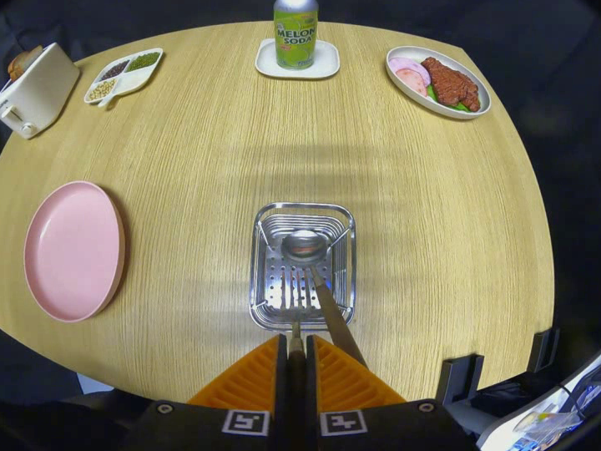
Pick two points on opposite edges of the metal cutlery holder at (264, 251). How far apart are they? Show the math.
Real size ≈ 10.4 cm
Edge pixels: (251, 264), (354, 269)
Size in pixels = √((354 - 251)² + (269 - 264)²) = 103 px
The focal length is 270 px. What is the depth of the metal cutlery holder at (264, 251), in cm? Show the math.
Depth = focal length · real size / size in pixels = 270 · 10.4 / 103 = 27.3 cm
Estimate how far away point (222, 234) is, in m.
0.288
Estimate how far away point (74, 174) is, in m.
0.312
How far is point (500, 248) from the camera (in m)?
0.280
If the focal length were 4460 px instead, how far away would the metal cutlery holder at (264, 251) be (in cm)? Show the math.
Depth = focal length · real size / size in pixels = 4460 · 10.4 / 103 = 450.3 cm
